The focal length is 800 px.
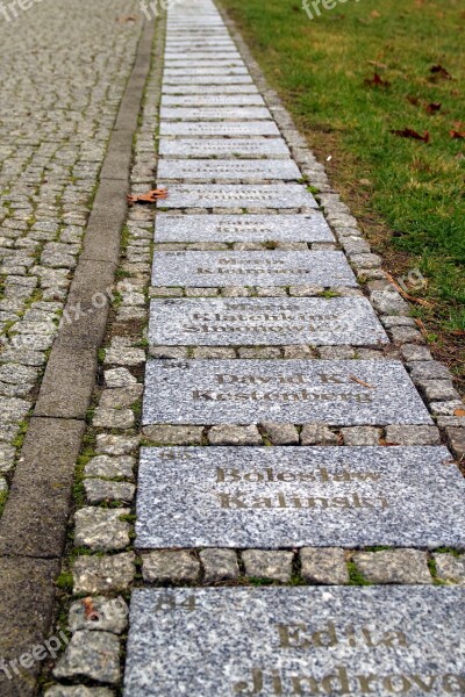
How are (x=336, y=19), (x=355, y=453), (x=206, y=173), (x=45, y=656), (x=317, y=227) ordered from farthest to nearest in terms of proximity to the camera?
(x=336, y=19) → (x=206, y=173) → (x=317, y=227) → (x=355, y=453) → (x=45, y=656)

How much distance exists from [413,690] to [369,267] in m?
2.79

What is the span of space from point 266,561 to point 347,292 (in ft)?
6.71

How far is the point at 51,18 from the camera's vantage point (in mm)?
13414

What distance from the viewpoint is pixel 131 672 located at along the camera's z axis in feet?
6.56

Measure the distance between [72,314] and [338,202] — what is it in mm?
2286

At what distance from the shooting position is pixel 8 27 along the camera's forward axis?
12508mm

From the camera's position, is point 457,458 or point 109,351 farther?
point 109,351

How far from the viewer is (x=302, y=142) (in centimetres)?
665

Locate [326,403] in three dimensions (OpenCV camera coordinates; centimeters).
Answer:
(37, 22, 315)

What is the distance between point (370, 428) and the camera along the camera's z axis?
3010mm

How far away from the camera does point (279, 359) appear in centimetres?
346

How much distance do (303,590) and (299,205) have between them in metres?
3.48

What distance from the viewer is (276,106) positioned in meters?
7.68

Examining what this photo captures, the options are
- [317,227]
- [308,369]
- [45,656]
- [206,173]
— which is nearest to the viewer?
[45,656]

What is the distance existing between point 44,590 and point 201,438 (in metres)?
0.87

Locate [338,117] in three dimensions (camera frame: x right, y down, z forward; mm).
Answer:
(956, -2073, 7164)

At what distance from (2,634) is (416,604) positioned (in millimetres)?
1124

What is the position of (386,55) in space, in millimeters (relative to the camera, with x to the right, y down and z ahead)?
(1832, -3491, 9484)

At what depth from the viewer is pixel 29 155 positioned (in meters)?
6.44

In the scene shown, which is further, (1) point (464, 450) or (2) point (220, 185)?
(2) point (220, 185)

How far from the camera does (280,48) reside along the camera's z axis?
32.9 ft
